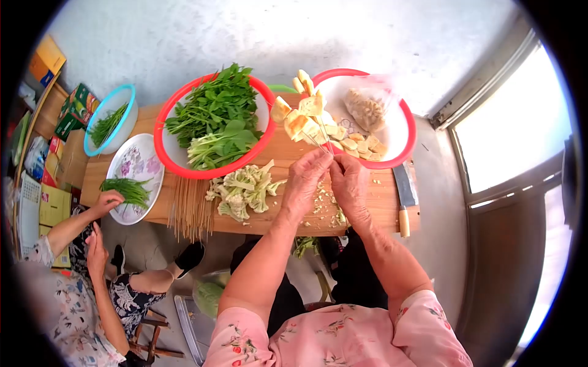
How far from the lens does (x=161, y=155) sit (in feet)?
1.38

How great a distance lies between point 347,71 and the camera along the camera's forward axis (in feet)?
1.64

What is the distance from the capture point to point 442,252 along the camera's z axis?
0.78 metres

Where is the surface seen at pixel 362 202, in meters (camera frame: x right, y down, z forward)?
(0.120, 0.032, 0.294)

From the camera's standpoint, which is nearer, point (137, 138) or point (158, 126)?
point (158, 126)

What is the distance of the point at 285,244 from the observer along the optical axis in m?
0.31

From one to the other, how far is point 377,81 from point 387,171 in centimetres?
29.9

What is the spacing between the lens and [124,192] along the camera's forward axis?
0.51 m

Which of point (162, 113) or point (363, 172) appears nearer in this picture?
point (363, 172)

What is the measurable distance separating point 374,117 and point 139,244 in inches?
46.04

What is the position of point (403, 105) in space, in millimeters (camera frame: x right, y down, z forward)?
(373, -253, 501)

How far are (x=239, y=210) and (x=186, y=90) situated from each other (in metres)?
0.41

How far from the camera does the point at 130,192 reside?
1.662 feet

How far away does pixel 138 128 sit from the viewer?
1.41 m

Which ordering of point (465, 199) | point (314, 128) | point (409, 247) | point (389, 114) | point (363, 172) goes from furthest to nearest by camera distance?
point (465, 199) > point (409, 247) > point (389, 114) > point (314, 128) > point (363, 172)

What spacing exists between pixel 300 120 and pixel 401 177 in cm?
42.2

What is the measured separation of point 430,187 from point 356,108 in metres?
0.68

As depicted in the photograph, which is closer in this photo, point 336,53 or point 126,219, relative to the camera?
point 126,219

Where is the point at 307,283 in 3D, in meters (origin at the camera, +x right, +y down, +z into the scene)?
(0.076, 0.434, 0.722)

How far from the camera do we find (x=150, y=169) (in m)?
0.54

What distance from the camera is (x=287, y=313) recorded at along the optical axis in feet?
1.37

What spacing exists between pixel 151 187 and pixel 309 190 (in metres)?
0.55

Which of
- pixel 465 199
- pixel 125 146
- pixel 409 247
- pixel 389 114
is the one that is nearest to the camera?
pixel 389 114
